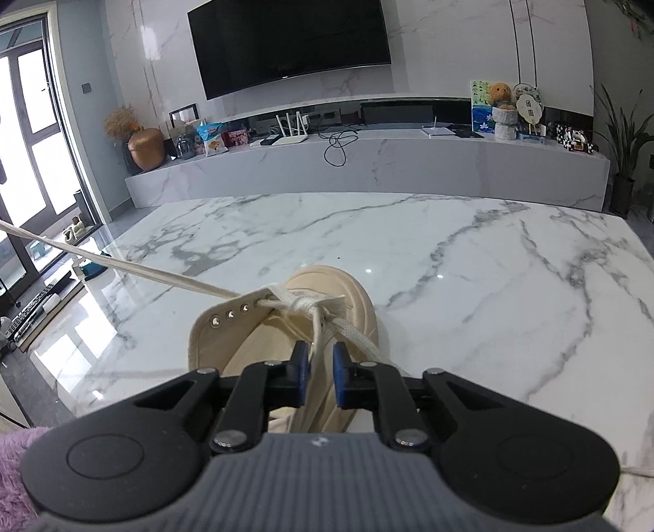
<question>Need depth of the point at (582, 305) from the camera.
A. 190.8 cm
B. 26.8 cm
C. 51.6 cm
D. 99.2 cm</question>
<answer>B.</answer>
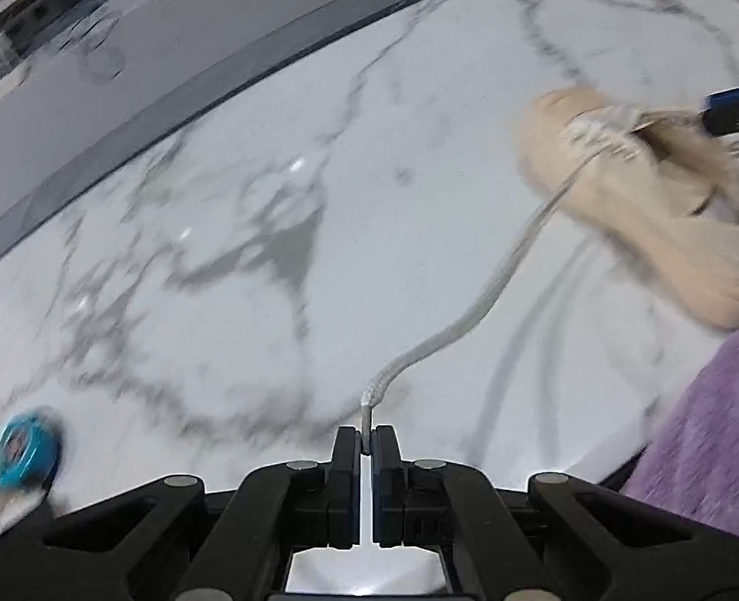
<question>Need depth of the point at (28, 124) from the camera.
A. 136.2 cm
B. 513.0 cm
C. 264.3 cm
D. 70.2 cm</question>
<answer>A.</answer>
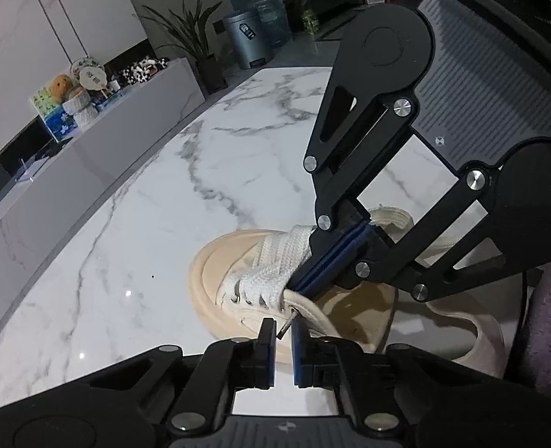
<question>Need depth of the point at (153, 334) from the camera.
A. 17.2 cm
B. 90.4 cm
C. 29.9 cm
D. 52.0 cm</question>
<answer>C.</answer>
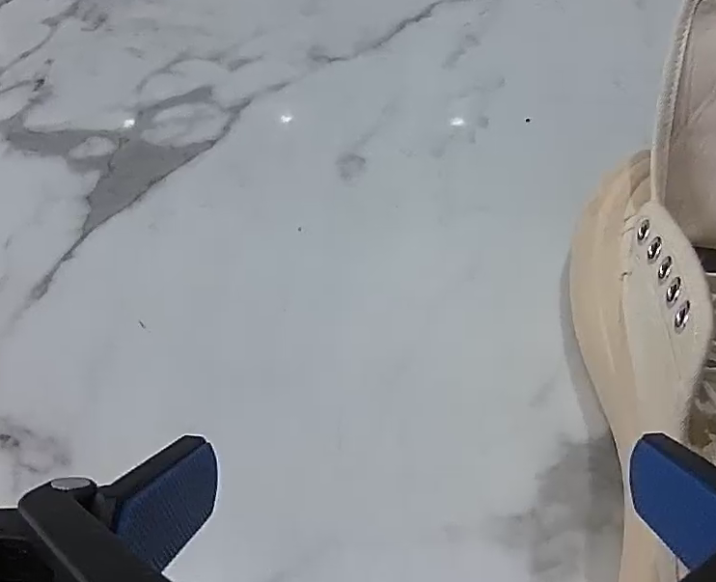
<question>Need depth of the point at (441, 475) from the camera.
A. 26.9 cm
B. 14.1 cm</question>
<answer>A.</answer>
